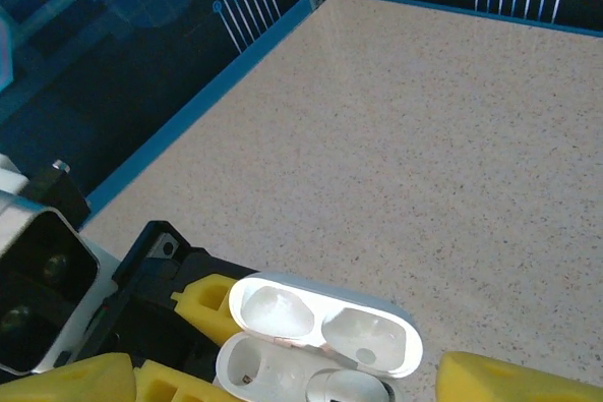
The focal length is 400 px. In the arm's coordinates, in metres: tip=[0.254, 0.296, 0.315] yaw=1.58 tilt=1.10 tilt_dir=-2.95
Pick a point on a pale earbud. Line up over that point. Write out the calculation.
Pale earbud: at (351, 396)
Spot straight below the gripper: (315, 396)
Error right in the image ~ 0.010 m
Error up in the image ~ -0.001 m
Image right, in the arm's axes = (cos(yaw), sin(yaw)) = (cos(1.58), sin(1.58)) = (-0.009, 1.000)
Image up, in the arm's axes = (-sin(yaw), cos(yaw)) = (-1.000, -0.009)
Move = error right * image right + error up * image up = 0.010 * (-0.009, 1.000) + (-0.001) * (-1.000, -0.009) = (0.001, 0.010) m
Target = tip + move = (0.254, 0.296) + (0.001, 0.010) = (0.255, 0.306) m
Length of the move = sqrt(0.001**2 + 0.010**2) = 0.010 m
Lined up before the move (within 0.02 m)? 0.010 < 0.02, so yes
